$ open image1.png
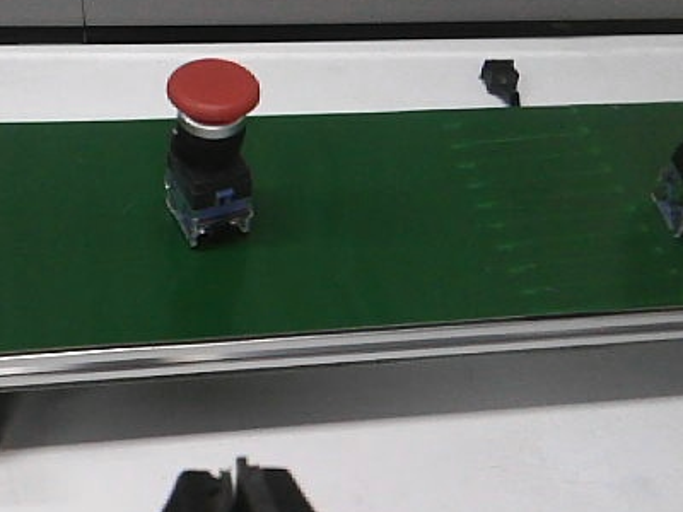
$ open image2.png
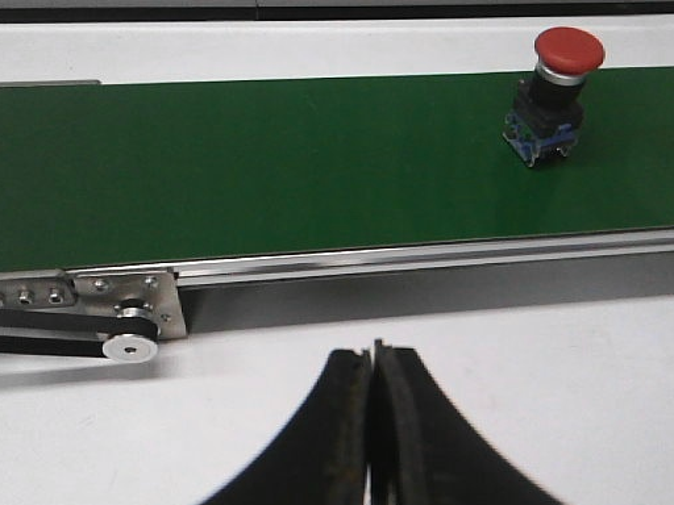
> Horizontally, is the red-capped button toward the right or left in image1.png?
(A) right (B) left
B
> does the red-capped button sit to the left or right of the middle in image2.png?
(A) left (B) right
B
